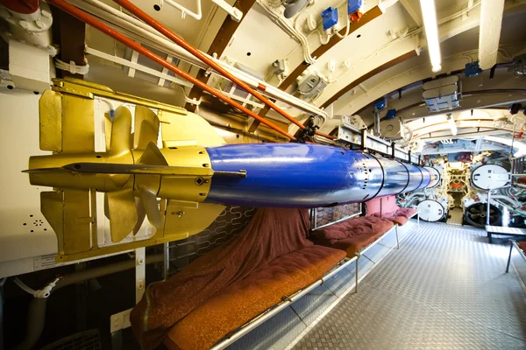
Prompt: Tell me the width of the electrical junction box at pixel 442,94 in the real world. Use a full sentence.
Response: The electrical junction box at pixel 442,94 measures 0.40 m across.

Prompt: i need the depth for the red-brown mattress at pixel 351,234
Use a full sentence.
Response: Relative to the camera, the red-brown mattress at pixel 351,234 sits at a depth of 2.01 m.

